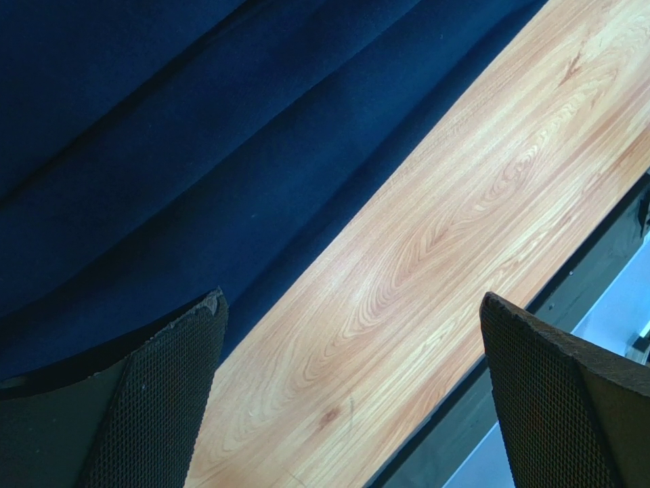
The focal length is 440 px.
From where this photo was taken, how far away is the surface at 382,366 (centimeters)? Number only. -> 28
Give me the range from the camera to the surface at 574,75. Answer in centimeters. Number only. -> 27
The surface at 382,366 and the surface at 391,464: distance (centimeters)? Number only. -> 13
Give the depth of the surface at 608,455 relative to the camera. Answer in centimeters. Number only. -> 7
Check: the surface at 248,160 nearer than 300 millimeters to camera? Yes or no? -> Yes.
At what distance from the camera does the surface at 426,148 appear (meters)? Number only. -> 0.21
